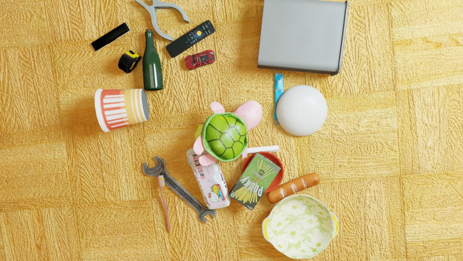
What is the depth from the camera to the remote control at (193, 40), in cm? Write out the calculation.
Edge pixels: (168, 52), (212, 24)
Actual size across the view ~ 15.2 cm
Apparent size = sqrt((212 - 168)**2 + (52 - 24)**2) = 52 px
Focal length ~ 330 px
Distance from the camera = focal length * actual size / apparent size = 330 * 15.2 / 52 = 96.5 cm
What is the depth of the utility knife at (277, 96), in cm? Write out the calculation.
Edge pixels: (278, 71), (278, 123)
Actual size across the view ~ 15.2 cm
Apparent size = 123 - 71 = 52 px
Distance from the camera = focal length * actual size / apparent size = 330 * 15.2 / 52 = 96.5 cm
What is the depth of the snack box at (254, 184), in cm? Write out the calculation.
Edge pixels: (268, 158), (239, 202)
Actual size across the view ~ 15.0 cm
Apparent size = sqrt((268 - 239)**2 + (202 - 158)**2) = 53 px
Distance from the camera = focal length * actual size / apparent size = 330 * 15.0 / 53 = 93.4 cm
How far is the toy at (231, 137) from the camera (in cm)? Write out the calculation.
Edge pixels: (258, 103), (201, 164)
Actual size across the view ~ 23.3 cm
Apparent size = sqrt((258 - 201)**2 + (164 - 103)**2) = 83 px
Distance from the camera = focal length * actual size / apparent size = 330 * 23.3 / 83 = 92.6 cm
